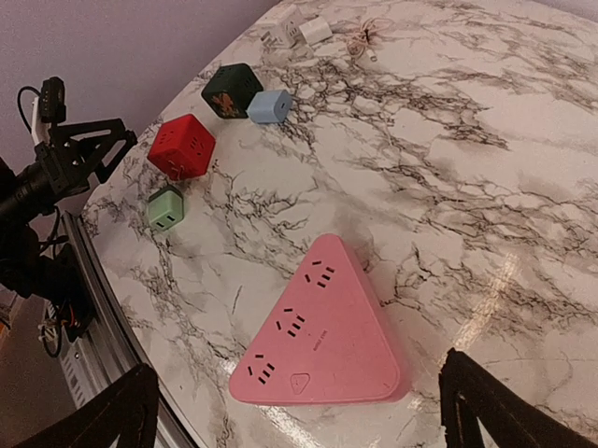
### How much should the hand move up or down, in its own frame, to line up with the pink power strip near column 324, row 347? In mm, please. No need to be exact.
down by 76 mm

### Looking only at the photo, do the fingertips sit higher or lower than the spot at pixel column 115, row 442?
higher

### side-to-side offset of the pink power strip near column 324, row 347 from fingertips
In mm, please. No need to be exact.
right by 21 mm

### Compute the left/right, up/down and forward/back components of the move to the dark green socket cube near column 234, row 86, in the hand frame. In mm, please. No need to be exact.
left by 73 mm, then up by 75 mm, then forward by 361 mm

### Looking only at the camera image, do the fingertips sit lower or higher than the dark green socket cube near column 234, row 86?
lower

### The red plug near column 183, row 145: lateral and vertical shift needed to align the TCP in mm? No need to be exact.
left by 130 mm, then up by 9 mm

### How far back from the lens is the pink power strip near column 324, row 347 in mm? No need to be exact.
~202 mm

